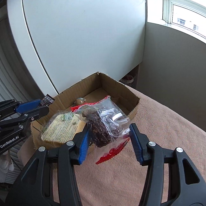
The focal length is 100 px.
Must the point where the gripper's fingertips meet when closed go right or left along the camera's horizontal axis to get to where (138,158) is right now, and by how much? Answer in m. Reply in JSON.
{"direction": "right", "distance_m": 0.019}

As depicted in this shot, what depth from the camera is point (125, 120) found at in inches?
4.02

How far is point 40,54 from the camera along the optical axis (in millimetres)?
187

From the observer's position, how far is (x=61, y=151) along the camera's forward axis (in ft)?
0.212

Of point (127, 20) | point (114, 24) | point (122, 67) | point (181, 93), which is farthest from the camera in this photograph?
point (181, 93)

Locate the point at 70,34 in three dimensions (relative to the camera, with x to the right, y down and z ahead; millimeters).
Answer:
(-96, -190, 215)

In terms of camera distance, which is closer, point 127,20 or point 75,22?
point 75,22

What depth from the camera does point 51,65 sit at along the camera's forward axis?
22.9 cm

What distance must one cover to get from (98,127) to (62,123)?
5.22 inches

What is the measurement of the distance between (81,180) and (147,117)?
0.762ft

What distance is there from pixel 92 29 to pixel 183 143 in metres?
0.435

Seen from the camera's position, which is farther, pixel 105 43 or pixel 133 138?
pixel 105 43

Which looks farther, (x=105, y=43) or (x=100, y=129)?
(x=105, y=43)

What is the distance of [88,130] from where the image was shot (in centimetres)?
9.7

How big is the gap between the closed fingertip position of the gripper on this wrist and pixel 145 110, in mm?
167

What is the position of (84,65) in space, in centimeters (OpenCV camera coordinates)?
(-6.6, -12.8, 31.9)

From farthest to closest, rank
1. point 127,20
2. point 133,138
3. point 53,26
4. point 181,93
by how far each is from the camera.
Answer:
point 181,93 > point 127,20 > point 53,26 > point 133,138

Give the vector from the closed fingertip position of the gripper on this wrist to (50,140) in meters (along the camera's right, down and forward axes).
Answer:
(-0.109, 0.036, 0.022)

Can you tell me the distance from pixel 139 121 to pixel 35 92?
402 mm

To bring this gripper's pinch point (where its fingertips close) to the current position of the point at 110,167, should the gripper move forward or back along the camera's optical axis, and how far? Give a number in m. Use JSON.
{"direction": "forward", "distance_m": 0.050}

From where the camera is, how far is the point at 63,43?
0.218 metres

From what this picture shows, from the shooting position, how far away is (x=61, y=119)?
8.13 inches

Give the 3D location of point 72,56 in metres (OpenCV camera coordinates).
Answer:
(-0.094, -0.141, 0.266)

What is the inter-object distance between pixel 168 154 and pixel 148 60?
2.317ft

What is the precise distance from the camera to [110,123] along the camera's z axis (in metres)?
0.094

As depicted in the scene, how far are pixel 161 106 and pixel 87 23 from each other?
13.57 inches

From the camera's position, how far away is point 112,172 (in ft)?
0.561
